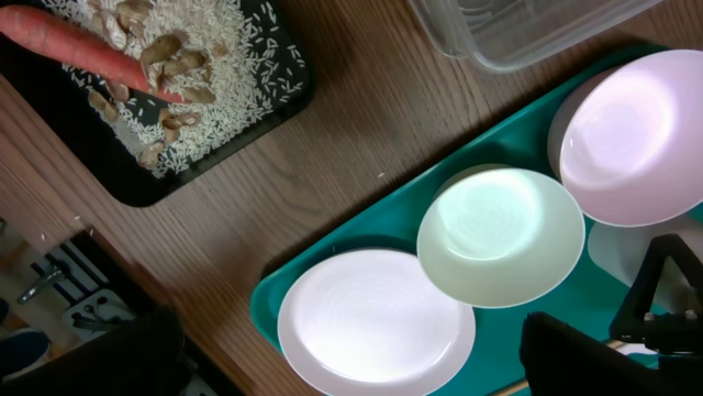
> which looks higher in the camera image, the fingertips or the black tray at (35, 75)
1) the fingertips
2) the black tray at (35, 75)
2) the black tray at (35, 75)
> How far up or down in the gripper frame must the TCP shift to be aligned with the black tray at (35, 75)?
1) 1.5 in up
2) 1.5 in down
1) 1.5 in up
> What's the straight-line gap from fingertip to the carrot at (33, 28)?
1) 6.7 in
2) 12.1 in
2) 12.1 in
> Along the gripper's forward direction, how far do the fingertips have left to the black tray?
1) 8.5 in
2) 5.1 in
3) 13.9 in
1) 8.5 in
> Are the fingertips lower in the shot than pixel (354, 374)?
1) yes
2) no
2) no
